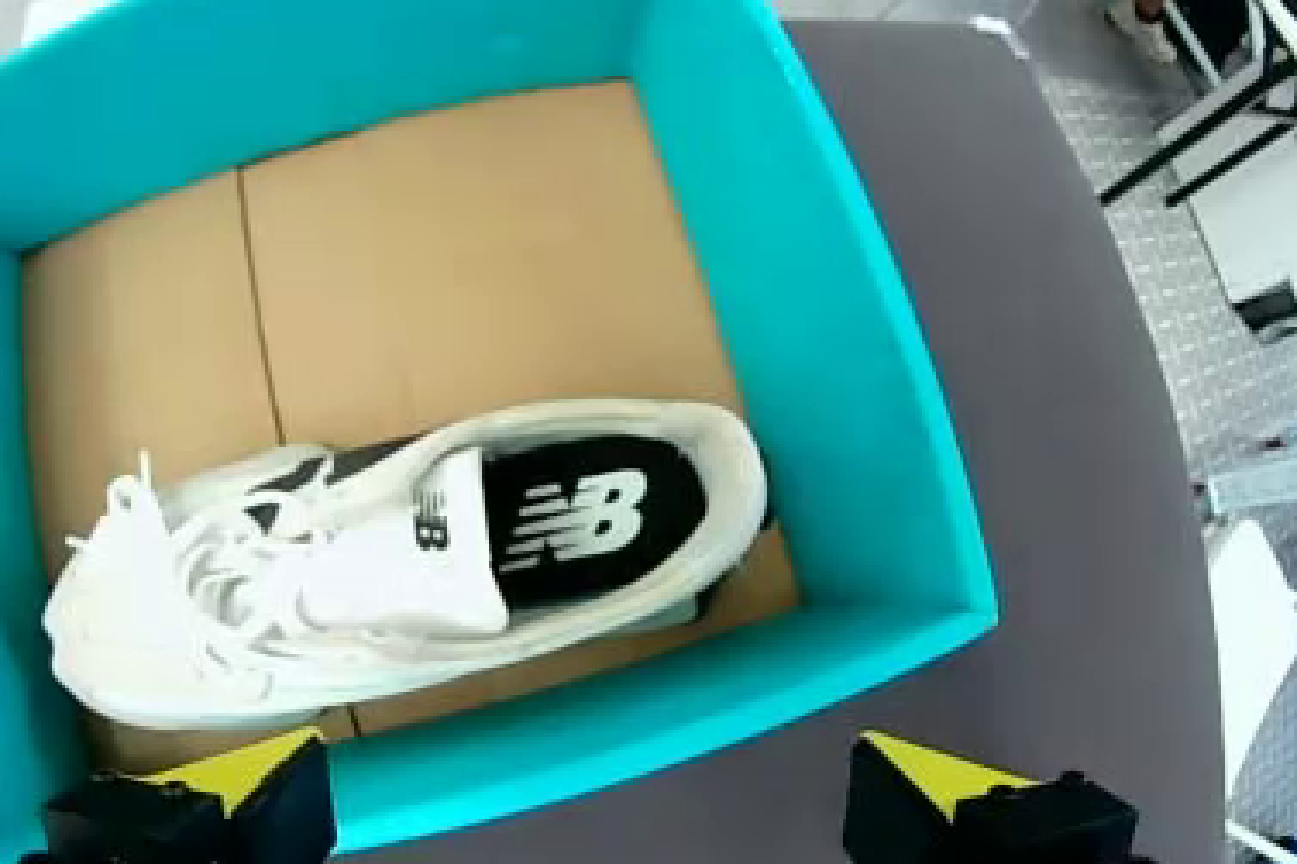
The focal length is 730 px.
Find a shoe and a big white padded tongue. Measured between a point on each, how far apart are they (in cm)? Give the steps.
Shoe: at (304, 580), depth: about 21.1 cm
Big white padded tongue: at (411, 566), depth: about 20.3 cm
Offset in the image plane: about 3.8 cm
Depth offset = 21.1 - 20.3 = 0.8 cm
Straight-line distance = sqrt(offset in the image plane^2 + depth offset^2) = sqrt(3.8^2 + 0.8^2) = 3.9 cm
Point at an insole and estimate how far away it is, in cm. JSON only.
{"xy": [586, 511], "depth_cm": 27.2}
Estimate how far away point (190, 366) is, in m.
0.303
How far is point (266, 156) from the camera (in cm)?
31.5
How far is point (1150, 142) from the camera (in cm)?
140.9
